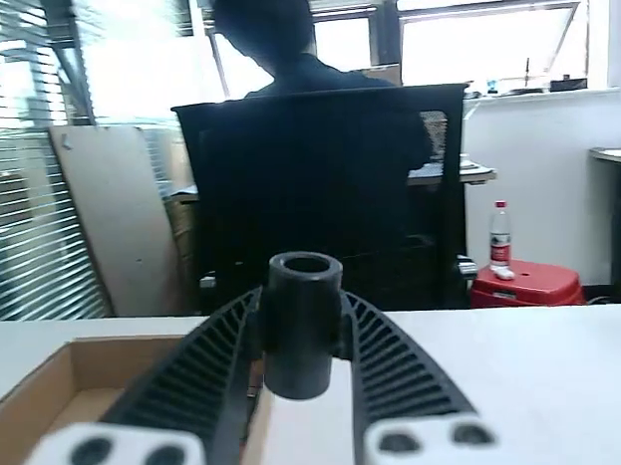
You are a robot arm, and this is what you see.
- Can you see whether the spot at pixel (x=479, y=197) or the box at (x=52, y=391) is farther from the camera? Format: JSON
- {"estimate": "spot at pixel (x=479, y=197)"}
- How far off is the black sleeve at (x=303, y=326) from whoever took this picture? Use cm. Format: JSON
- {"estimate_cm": 11.7}
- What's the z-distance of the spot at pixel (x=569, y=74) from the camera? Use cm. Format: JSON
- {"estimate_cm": 184.1}
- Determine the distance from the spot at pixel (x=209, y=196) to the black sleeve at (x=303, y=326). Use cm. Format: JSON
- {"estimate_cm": 61.3}
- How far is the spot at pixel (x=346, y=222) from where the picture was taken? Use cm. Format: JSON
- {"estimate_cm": 72.2}
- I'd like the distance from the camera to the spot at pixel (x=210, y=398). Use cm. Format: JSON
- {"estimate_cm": 8.7}
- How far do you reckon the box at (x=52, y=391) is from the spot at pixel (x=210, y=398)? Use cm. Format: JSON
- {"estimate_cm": 26.9}
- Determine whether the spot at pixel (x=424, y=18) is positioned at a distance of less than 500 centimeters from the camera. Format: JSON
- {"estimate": true}
